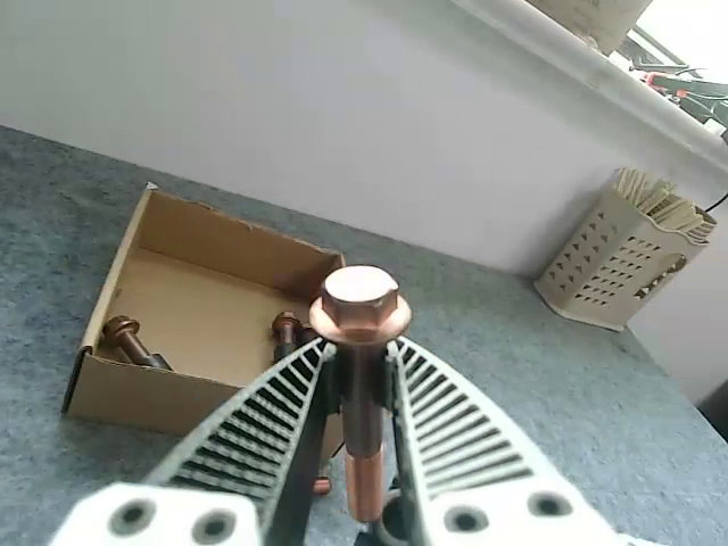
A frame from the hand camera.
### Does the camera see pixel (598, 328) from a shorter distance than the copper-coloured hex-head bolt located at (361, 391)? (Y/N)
N.

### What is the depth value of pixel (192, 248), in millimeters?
About 372 mm.

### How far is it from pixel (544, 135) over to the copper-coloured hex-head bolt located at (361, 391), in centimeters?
About 49.1 cm.

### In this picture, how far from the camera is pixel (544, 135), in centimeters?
About 54.0 cm.

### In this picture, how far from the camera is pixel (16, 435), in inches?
About 9.2 in.

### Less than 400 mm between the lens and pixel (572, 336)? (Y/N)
N.

